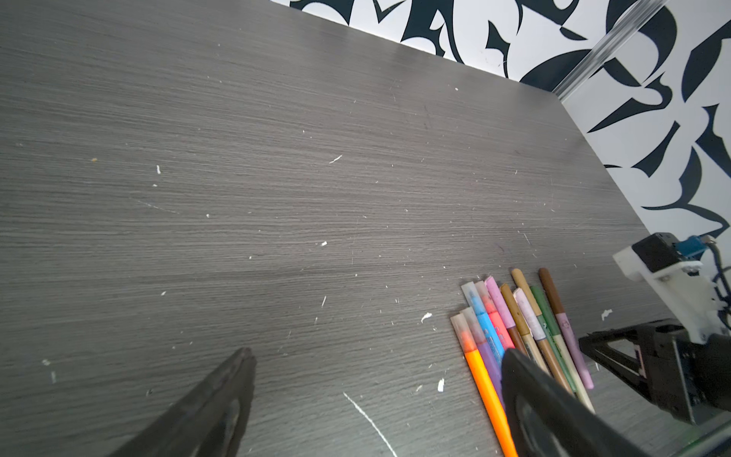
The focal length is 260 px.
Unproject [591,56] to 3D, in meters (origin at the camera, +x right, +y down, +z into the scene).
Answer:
(0.590, -0.413, 0.697)

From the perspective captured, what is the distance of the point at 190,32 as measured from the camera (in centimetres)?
36.2

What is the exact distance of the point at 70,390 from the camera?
0.561ft

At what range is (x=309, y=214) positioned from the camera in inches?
11.47

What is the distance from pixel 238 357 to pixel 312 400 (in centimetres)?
15.9

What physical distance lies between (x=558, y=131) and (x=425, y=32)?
39.5cm

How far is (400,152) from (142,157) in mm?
309

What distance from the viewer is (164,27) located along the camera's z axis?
1.145ft

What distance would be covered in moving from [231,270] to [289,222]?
0.07 metres

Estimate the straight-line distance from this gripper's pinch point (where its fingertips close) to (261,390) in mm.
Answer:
162

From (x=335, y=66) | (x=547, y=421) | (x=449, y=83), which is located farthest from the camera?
(x=449, y=83)

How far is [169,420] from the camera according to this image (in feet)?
0.20

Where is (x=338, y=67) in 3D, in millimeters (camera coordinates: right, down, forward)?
(-64, -246, 445)

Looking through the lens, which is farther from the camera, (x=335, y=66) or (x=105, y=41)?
(x=335, y=66)

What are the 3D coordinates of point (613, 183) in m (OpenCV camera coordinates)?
(0.560, -0.076, 0.599)

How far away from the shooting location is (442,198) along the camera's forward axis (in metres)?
0.38

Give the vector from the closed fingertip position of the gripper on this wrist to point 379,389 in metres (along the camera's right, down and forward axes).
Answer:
(0.005, 0.095, 0.139)

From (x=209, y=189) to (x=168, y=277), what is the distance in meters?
0.09

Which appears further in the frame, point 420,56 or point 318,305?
point 420,56

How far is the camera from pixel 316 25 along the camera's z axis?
0.49 metres

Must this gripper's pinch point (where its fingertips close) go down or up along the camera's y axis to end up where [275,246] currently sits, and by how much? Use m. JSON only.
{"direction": "up", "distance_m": 0.024}

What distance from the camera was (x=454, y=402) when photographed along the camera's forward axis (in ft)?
0.82

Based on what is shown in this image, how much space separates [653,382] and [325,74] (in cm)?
52.6

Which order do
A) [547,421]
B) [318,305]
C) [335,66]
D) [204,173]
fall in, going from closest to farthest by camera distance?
1. [547,421]
2. [318,305]
3. [204,173]
4. [335,66]

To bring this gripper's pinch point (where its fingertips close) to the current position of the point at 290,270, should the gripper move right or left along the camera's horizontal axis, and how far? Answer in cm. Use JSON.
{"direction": "left", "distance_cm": 8.4}

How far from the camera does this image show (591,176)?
0.58 meters

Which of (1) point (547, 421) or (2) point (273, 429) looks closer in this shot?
(1) point (547, 421)
